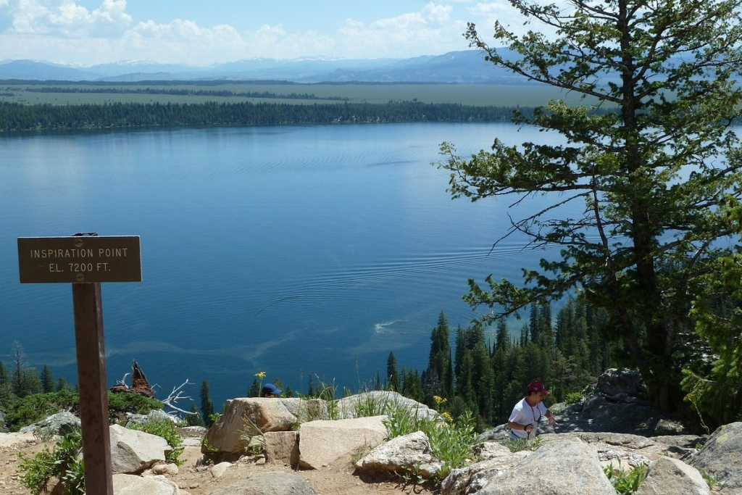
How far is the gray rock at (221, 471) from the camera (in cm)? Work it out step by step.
Opposite edges: (228, 462), (213, 478)
Physical size ≈ 16.1 cm
Size in the image = √((228 - 213)² + (478 - 462)²) = 22 px
Focal length ≈ 730 px
Distance from the camera = focal length · physical size / size in the image = 730 · 16.1 / 22 = 534.2 cm
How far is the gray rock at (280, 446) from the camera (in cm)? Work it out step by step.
Opposite edges: (263, 448), (298, 448)
Physical size ≈ 26.6 cm
Size in the image = 298 - 263 = 35 px
Distance from the camera = focal length · physical size / size in the image = 730 · 26.6 / 35 = 554.8 cm
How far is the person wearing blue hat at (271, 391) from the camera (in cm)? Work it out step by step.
Opposite edges: (260, 391), (281, 391)
Physical size ≈ 21.4 cm
Size in the image = 281 - 260 = 21 px
Distance from the camera = focal length · physical size / size in the image = 730 · 21.4 / 21 = 743.9 cm
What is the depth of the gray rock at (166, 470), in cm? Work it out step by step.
Opposite edges: (151, 469), (178, 469)
Physical size ≈ 21.2 cm
Size in the image = 178 - 151 = 27 px
Distance from the camera = focal length · physical size / size in the image = 730 · 21.2 / 27 = 573.2 cm
